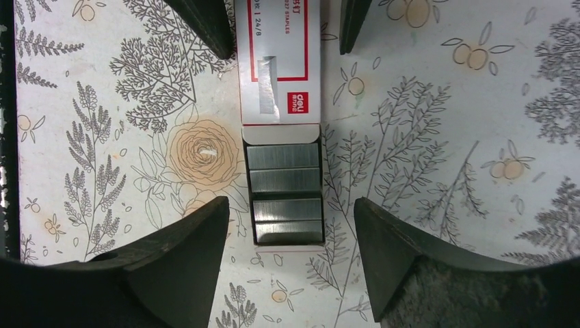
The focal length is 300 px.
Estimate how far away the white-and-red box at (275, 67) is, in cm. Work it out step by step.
Actual span ≈ 3.8 cm
Endpoints: (239, 68), (320, 66)
Apparent span = √((320 - 239)² + (68 - 66)²) = 81 px
Distance from the camera = focal length × actual span / apparent span = 300 × 3.8 / 81 = 14.1 cm
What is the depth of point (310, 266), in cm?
17.6
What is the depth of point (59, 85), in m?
0.16
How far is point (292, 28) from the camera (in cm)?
13.2
